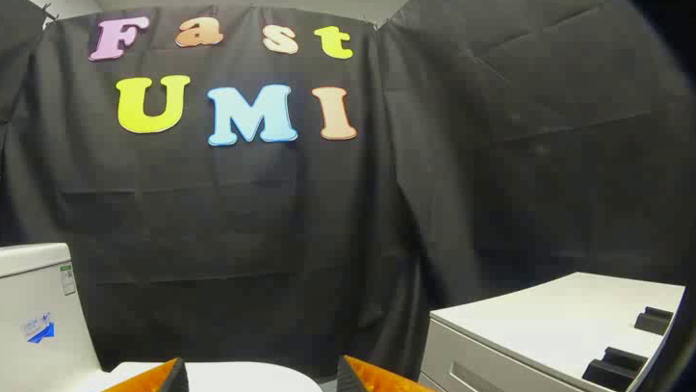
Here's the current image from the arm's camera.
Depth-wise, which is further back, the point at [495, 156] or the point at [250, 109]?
The point at [250, 109].
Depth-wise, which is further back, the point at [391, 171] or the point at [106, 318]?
The point at [391, 171].
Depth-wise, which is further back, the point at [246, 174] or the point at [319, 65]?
The point at [319, 65].
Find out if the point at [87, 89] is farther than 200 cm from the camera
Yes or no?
No.
